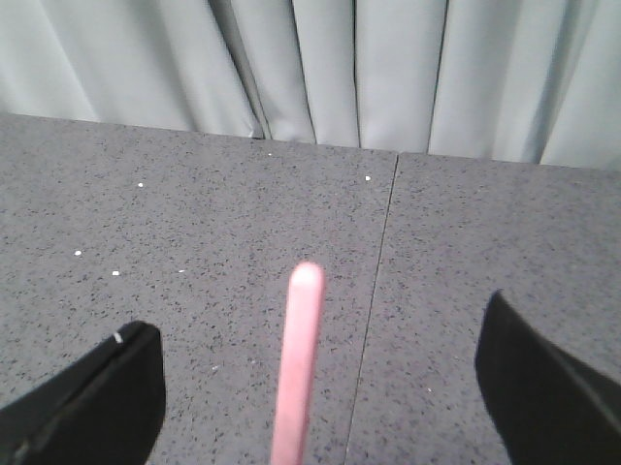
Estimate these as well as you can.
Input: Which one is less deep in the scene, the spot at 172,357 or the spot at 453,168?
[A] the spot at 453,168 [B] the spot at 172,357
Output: [B]
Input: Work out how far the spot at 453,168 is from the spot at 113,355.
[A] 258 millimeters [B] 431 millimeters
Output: [B]
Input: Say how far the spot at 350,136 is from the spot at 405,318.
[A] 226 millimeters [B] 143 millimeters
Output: [A]
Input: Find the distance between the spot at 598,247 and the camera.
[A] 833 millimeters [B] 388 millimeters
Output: [B]
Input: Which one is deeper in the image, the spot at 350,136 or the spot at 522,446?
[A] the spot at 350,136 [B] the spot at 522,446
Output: [A]
